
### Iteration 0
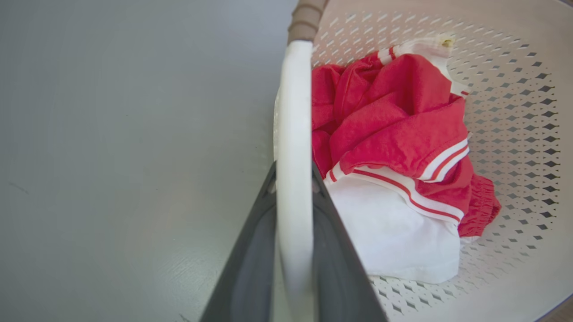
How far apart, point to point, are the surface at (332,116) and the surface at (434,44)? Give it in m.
0.113


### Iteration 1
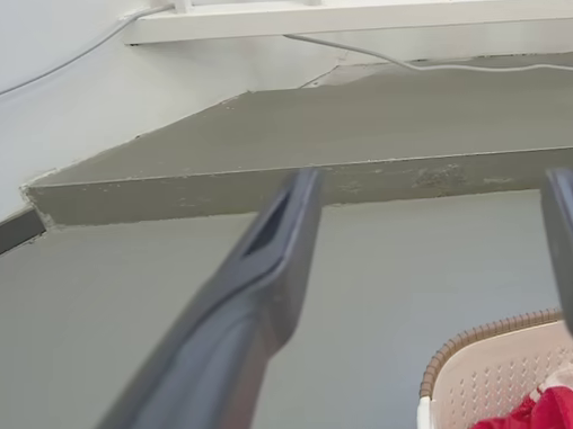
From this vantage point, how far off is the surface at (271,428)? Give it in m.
0.597


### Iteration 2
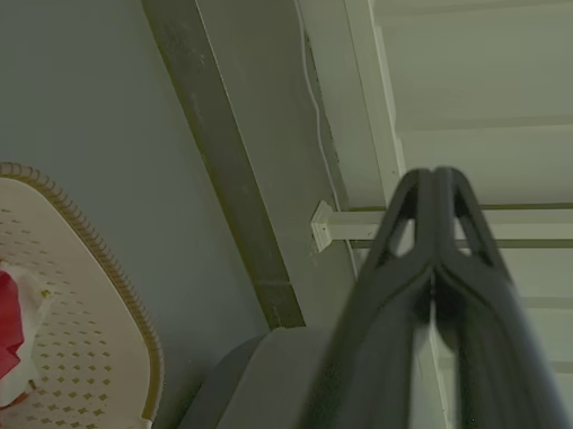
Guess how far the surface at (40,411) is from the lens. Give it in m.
0.568

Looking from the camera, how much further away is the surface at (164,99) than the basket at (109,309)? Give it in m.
0.241

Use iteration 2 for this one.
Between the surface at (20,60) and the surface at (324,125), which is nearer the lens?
surface at (20,60)

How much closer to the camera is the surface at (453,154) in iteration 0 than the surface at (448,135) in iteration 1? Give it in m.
0.626


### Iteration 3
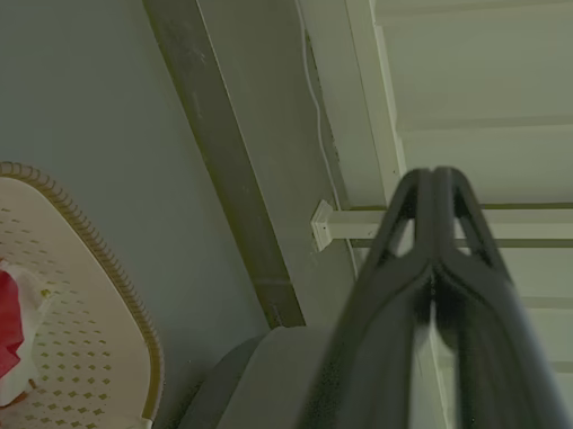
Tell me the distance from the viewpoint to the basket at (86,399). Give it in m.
0.560

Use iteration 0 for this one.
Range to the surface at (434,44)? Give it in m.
0.198

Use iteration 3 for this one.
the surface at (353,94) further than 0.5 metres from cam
yes

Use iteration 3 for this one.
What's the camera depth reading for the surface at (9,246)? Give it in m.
0.504

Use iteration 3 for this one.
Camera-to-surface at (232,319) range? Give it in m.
0.940

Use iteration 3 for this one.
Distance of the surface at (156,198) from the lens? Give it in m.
0.769

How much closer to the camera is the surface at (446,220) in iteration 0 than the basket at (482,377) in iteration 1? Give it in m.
0.315

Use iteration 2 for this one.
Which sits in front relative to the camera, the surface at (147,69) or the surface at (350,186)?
surface at (147,69)

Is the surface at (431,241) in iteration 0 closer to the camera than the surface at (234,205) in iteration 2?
yes

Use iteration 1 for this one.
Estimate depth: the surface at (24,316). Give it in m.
0.783

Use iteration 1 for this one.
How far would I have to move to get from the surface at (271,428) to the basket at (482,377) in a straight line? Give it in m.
0.225

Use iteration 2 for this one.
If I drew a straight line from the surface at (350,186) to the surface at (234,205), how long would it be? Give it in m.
0.336

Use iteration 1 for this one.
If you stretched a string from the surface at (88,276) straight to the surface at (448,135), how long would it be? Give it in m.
0.536

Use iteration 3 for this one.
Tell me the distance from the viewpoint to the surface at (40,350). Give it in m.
0.580

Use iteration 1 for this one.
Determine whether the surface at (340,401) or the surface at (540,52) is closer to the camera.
surface at (340,401)

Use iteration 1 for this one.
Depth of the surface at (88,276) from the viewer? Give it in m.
0.818

